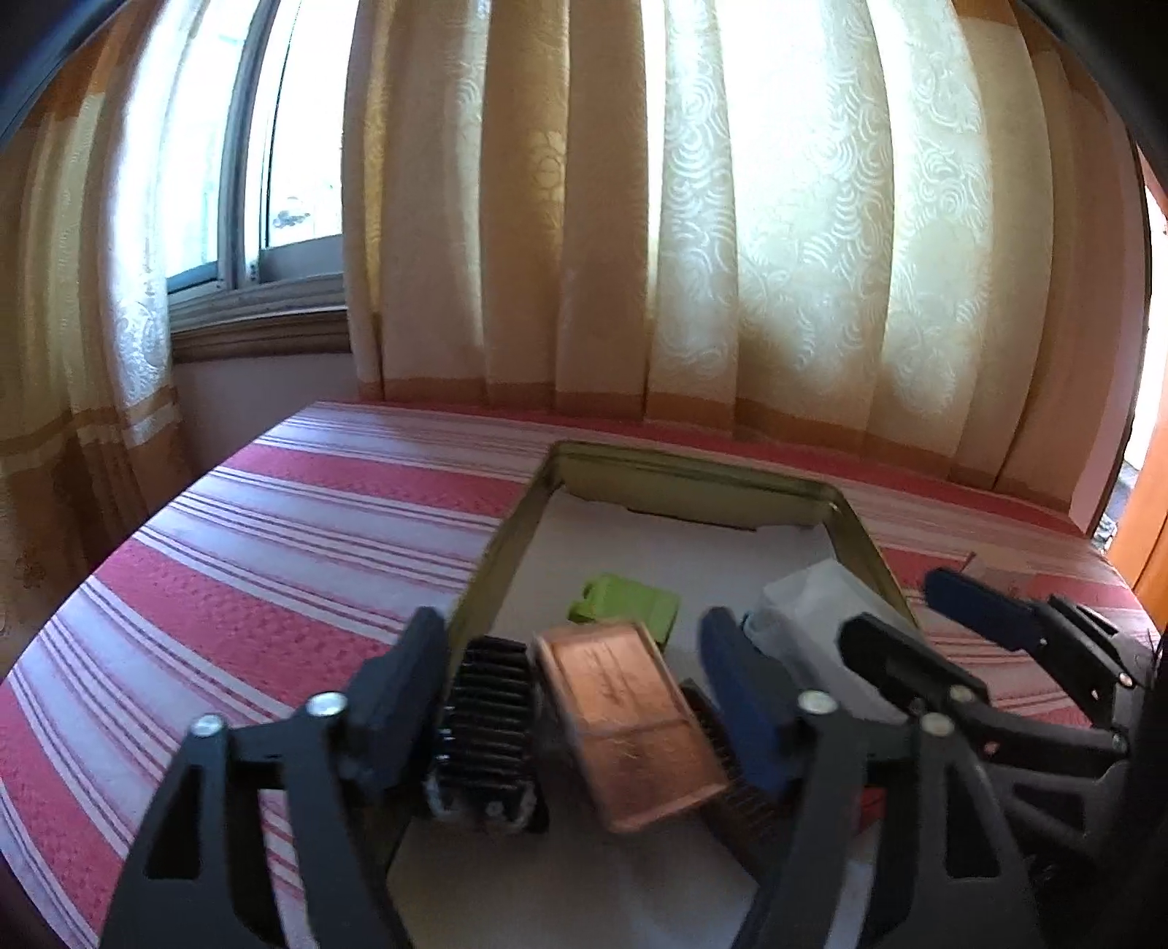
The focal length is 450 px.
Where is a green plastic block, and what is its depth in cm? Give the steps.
Position in the image: (628, 602)
Edge pixels: (580, 594), (674, 622)
Span in the image = √((674 - 580)² + (622 - 594)²) = 98 px
Actual span ≈ 4.2 cm
Distance from the camera = focal length × actual span / span in the image = 450 × 4.2 / 98 = 19.3 cm
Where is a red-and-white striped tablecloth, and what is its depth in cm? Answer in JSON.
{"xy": [291, 511], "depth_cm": 28.0}
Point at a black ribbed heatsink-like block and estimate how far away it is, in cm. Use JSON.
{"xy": [484, 715], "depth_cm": 11.9}
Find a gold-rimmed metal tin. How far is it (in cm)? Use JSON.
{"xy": [503, 539], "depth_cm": 20.1}
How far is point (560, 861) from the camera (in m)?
0.112
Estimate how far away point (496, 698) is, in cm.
12.7
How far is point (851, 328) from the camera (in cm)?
35.1
